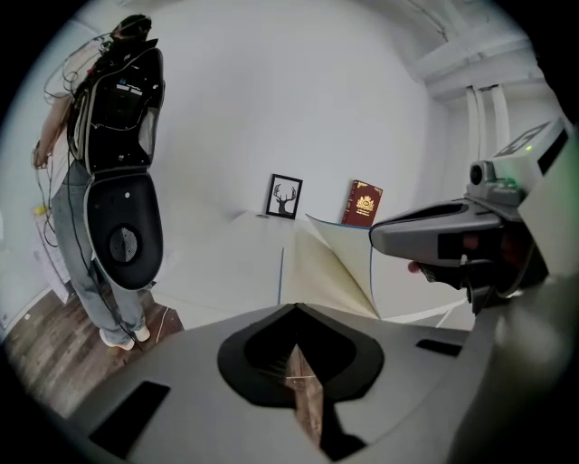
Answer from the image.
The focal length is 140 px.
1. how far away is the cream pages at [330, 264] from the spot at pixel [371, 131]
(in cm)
approx 73.3 centimetres
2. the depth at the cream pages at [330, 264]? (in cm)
It's about 32.1 centimetres away.
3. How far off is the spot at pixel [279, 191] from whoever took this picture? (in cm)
Close to 63.9 centimetres.
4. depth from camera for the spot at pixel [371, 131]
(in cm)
The camera is 56.3 centimetres from the spot at pixel [371, 131].
